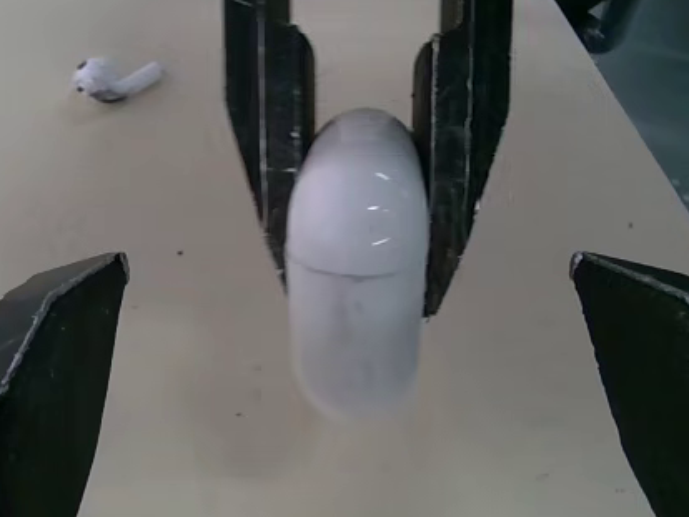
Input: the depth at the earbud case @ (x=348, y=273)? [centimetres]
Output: 9.0 centimetres.
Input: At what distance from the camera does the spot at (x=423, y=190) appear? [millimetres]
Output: 99 millimetres.
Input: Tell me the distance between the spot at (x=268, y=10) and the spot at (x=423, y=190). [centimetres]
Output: 4.2 centimetres.
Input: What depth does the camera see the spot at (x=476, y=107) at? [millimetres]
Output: 112 millimetres.
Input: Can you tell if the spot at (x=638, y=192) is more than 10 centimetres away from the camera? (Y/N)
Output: Y.
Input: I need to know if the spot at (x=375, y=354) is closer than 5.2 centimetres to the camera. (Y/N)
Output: N.
